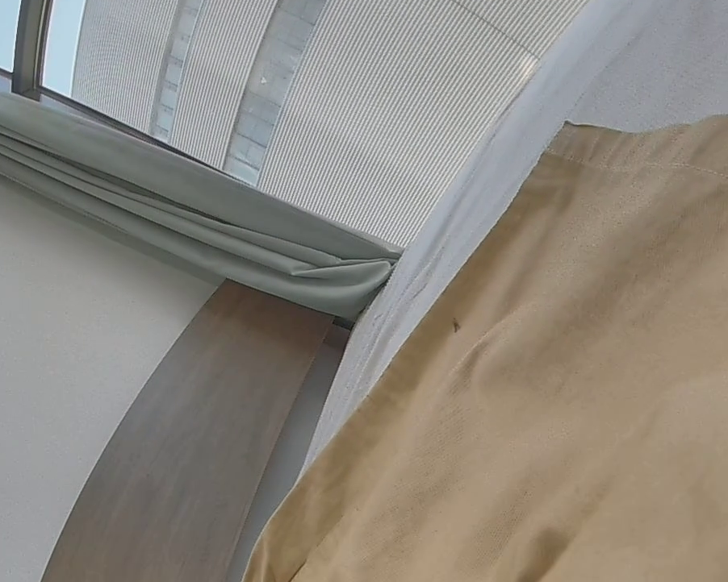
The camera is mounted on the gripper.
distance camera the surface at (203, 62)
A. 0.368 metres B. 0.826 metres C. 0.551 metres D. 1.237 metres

D

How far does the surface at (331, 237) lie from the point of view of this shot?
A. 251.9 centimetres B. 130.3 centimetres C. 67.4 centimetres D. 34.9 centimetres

B

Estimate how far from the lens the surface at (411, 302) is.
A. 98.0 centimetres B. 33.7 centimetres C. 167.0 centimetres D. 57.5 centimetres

D

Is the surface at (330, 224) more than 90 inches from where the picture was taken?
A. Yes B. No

B

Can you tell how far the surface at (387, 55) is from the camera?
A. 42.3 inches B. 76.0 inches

A

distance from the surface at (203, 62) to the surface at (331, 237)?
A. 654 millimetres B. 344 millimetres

A

